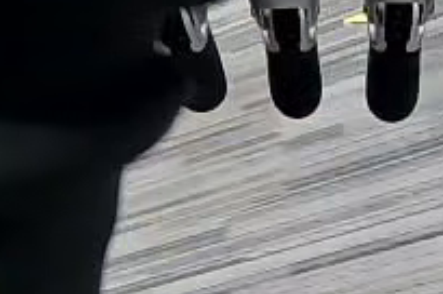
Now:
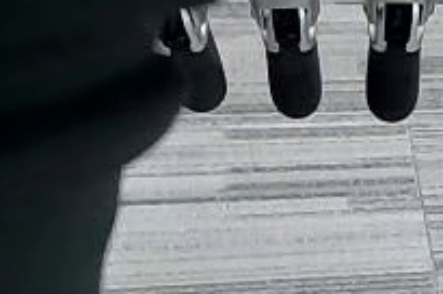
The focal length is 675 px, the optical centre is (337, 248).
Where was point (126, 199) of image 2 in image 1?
[404, 239]
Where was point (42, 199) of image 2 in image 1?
on the gripper
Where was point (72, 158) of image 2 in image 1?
on the gripper
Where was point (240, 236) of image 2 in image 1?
out of view
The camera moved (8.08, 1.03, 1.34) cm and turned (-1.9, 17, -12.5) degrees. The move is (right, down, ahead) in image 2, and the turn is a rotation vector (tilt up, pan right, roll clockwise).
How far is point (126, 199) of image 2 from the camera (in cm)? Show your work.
Same point in image 1: (404, 239)
Lens distortion: small
With the camera's turn undone = (404, 239) rotated by (1.9, -17, 12.5) degrees = (206, 209)
Shift in x = 206 − 126 = 80 px
Pixels from centre = 206 − 337 = -131 px
Depth = (focal length × move right − pixels from centre × move ahead) ÷ shift = (675 × 8.08 − (-131) × 1.34) ÷ 80 = (5454 − (-175.54)) ÷ 80 = 5629.54 ÷ 80 = 70.4 cm
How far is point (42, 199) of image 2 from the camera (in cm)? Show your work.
Same point in image 1: it moves with the camera, so can't triangulate
Depth by eye ≈ 5.6 cm
